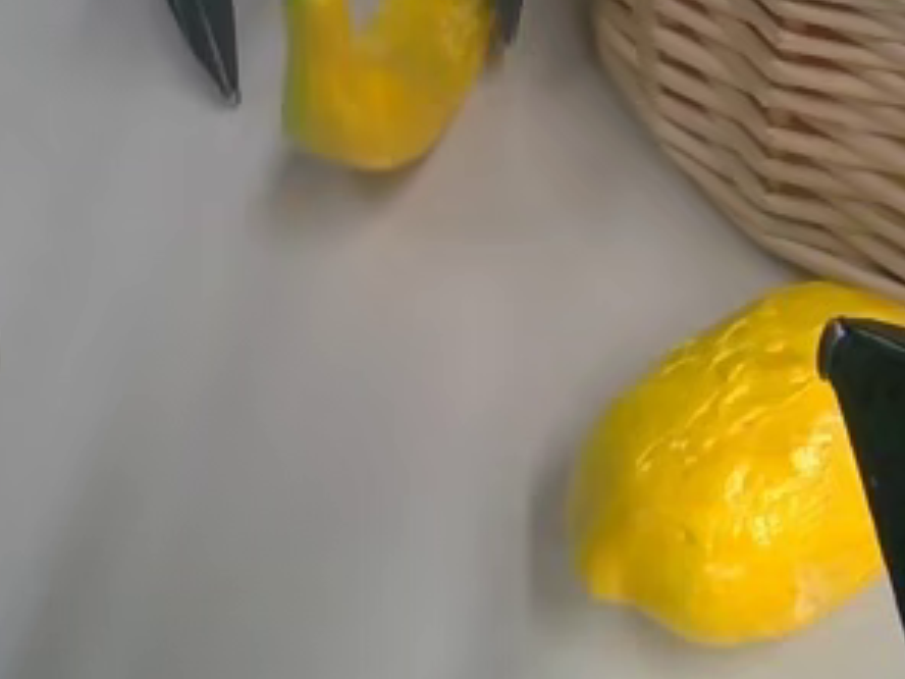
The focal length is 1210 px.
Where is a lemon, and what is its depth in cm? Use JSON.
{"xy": [720, 518], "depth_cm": 19.3}
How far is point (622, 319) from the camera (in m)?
0.265
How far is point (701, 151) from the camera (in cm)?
26.5
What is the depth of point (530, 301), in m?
0.272
